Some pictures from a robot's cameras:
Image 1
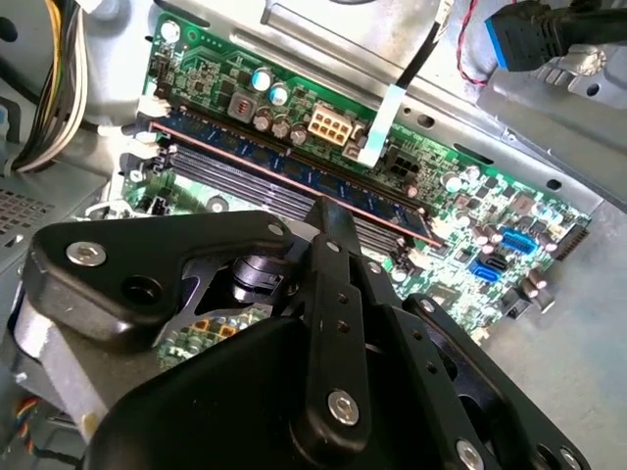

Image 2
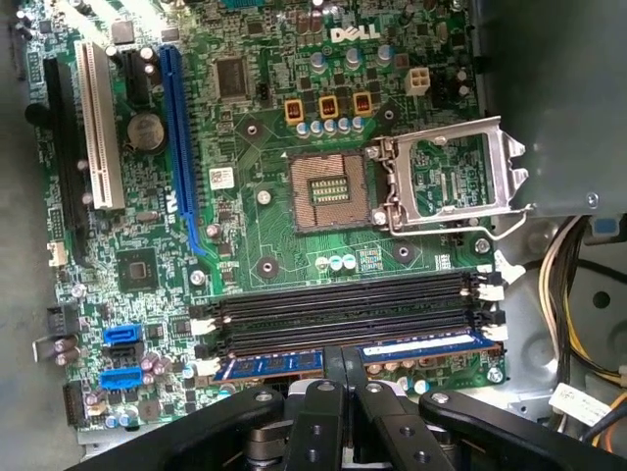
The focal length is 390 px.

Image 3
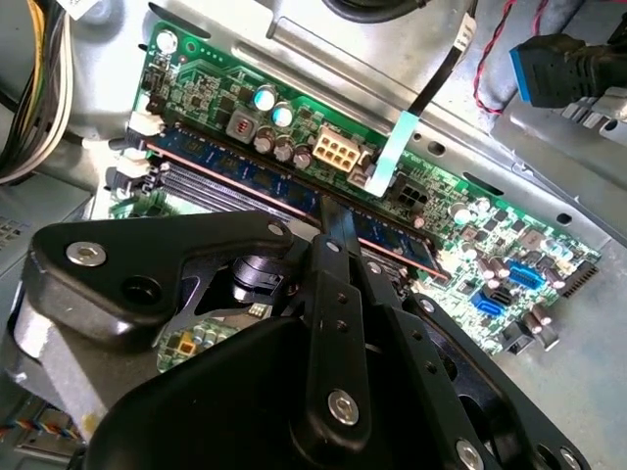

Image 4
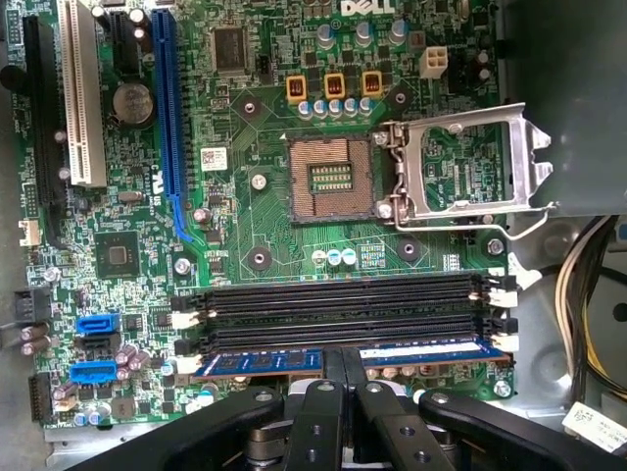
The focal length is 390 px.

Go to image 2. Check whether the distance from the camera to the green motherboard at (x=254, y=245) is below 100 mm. no
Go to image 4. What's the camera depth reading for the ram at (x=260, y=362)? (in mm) 177 mm
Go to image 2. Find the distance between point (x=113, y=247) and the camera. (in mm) 214 mm
